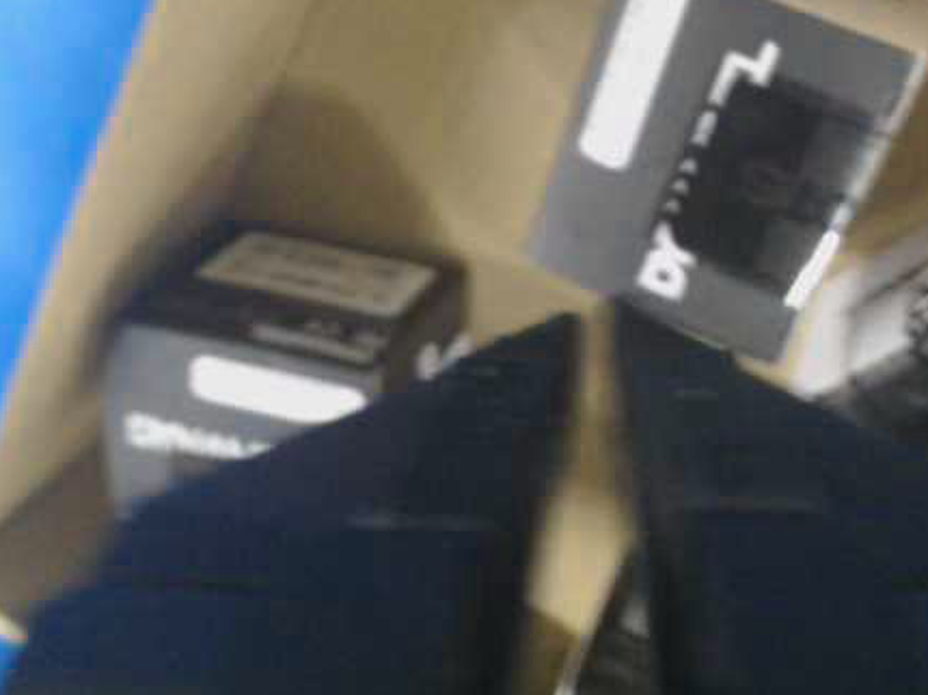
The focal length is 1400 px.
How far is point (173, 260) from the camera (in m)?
0.297
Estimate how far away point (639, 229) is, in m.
0.229
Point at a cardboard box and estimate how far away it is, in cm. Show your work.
Pixel: (275, 333)
Opposite edges: (107, 401), (424, 263)
Apparent size = √((424 − 107)² + (401 − 263)²) = 346 px
True size ≈ 7.1 cm
Distance from the camera = focal length × true size ÷ apparent size = 1400 × 7.1 ÷ 346 = 28.7 cm
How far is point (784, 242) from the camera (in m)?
0.223
